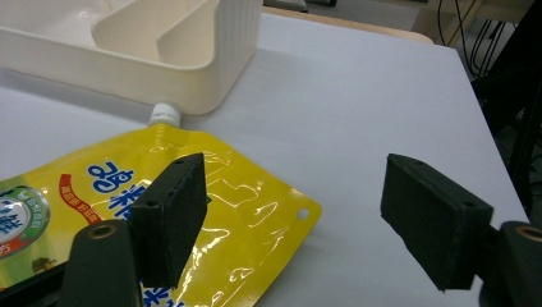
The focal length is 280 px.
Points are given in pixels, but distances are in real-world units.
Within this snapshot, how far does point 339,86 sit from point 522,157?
1007 mm

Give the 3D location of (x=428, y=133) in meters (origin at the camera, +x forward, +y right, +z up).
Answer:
(0.230, 0.132, 0.016)

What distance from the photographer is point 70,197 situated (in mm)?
152

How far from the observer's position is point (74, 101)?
0.743 ft

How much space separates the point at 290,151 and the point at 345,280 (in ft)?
0.308

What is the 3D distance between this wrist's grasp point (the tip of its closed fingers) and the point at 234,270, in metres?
0.063

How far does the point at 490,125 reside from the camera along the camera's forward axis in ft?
3.672

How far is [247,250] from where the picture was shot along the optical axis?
144 millimetres

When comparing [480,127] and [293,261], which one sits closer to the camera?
[293,261]

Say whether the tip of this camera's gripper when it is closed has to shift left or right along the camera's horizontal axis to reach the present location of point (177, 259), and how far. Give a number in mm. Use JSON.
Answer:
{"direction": "left", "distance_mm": 34}

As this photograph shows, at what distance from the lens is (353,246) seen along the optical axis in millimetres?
161

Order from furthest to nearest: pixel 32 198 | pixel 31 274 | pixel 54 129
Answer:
pixel 54 129, pixel 32 198, pixel 31 274

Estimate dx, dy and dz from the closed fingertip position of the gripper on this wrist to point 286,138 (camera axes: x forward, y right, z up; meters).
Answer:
(0.102, 0.004, 0.018)

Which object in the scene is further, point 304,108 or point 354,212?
point 304,108

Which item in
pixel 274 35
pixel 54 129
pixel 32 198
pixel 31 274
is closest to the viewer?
pixel 31 274

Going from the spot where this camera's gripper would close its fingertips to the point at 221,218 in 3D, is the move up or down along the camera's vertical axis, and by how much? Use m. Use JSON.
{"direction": "down", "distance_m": 0.030}

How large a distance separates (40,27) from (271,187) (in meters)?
0.298

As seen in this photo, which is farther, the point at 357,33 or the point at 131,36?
the point at 357,33

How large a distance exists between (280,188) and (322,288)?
58 mm

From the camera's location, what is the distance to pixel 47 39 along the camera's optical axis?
191 millimetres

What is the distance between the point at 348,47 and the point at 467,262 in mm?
291

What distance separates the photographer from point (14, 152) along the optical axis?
18.8 centimetres

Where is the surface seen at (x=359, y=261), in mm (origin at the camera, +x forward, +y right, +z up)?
(155, 50, -61)

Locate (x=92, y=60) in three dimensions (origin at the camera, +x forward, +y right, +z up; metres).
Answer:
(0.195, -0.126, 0.066)

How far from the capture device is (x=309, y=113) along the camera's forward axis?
237mm

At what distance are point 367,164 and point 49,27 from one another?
1.116 ft

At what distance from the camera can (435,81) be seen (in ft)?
0.929
